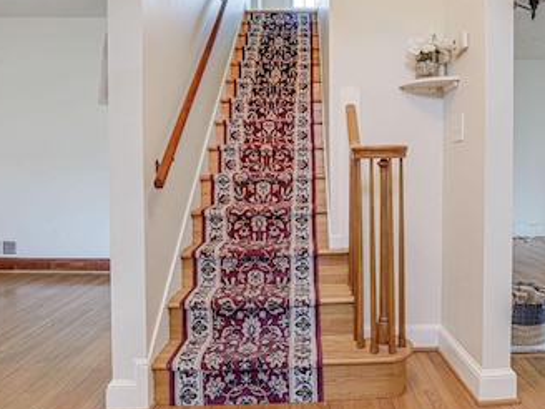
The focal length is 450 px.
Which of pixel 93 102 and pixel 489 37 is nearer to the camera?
pixel 489 37

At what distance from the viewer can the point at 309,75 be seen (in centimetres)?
385

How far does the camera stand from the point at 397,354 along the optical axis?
2041 millimetres

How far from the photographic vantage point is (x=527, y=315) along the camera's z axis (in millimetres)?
2411

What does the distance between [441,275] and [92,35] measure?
4.00m

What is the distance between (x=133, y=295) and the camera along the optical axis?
203cm

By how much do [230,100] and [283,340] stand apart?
2043 mm

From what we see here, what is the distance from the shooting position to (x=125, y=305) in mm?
2030

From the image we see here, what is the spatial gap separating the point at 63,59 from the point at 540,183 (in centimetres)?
601

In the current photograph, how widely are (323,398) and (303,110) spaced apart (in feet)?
6.94

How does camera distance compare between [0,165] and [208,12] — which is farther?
[0,165]

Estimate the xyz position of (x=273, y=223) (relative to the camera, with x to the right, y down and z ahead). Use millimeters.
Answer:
(21, 102, 2625)

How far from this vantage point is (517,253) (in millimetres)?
4942

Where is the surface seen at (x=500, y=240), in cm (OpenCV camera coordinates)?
(100, 15, 189)

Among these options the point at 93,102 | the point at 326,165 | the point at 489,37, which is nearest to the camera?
the point at 489,37

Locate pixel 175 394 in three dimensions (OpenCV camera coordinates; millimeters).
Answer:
(-404, 817, 2084)

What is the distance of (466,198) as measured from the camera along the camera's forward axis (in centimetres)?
210

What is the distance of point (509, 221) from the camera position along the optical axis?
1880 mm

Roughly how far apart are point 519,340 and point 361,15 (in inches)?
79.2

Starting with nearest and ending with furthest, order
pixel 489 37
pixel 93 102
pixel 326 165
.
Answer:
pixel 489 37
pixel 326 165
pixel 93 102

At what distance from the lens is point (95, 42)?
4588mm

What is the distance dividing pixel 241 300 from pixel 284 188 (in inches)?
34.4

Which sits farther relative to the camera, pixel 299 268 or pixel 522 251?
pixel 522 251
